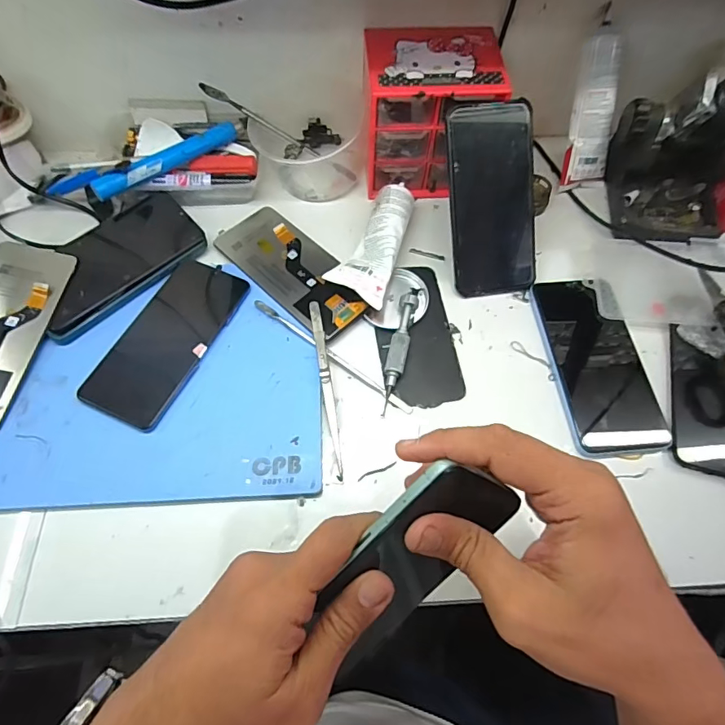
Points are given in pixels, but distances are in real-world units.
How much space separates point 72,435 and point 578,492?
35.7 cm

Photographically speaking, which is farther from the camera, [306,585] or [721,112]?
[721,112]

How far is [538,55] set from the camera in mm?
476

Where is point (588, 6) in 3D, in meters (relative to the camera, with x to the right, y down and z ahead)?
(0.216, -0.341, 0.451)

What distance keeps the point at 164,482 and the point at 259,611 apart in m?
0.17

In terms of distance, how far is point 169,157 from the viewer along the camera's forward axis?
46.1cm

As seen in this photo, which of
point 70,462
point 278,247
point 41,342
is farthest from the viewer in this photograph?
point 278,247

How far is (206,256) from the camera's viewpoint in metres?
0.47

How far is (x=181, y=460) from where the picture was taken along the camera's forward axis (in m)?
0.36

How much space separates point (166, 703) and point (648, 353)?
17.17 inches

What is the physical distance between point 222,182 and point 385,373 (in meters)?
0.26

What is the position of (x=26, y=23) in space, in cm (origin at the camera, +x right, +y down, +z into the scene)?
(-30.7, -31.0, 43.3)

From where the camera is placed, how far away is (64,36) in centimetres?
44.6

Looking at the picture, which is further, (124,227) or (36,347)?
(124,227)

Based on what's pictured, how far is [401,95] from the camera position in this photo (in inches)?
16.26

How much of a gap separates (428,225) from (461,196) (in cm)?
7.2

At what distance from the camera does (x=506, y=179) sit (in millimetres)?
429

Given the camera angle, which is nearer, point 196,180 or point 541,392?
point 541,392

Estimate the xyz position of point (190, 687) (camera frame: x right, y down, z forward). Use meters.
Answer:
(-0.072, 0.136, 0.200)

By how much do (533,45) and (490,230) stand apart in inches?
7.97

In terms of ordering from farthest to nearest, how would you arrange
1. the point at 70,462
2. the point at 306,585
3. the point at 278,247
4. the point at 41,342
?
the point at 278,247, the point at 41,342, the point at 70,462, the point at 306,585

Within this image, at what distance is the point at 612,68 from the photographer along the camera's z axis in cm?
46.5

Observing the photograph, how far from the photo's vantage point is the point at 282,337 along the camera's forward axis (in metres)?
0.41
